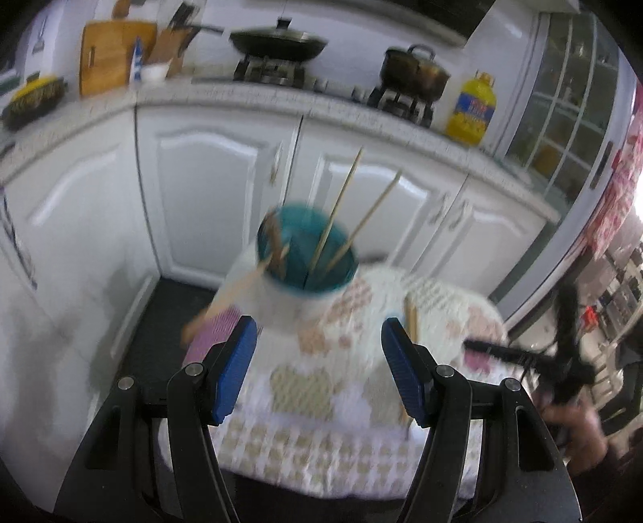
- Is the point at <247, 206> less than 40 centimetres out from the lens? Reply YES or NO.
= NO
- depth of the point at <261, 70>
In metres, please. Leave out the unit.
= 0.545
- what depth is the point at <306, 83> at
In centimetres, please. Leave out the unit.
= 61.5
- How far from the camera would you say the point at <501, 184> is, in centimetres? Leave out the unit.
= 51.0
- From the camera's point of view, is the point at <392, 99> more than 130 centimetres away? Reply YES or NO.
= NO
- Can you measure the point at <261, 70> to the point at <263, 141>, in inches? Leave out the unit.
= 11.2
